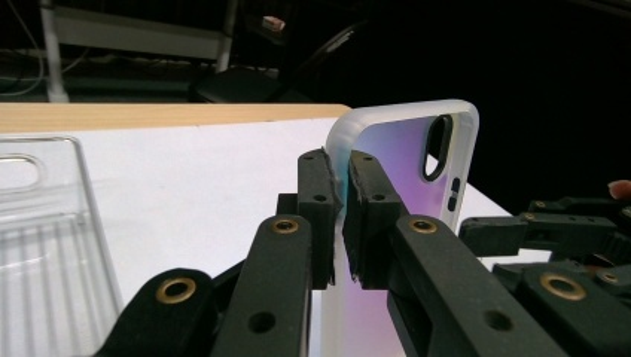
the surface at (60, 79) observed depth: 138cm.
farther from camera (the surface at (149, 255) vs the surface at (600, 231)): The surface at (149, 255).
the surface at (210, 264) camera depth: 27cm.
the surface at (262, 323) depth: 5cm.
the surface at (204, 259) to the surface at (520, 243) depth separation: 8cm.
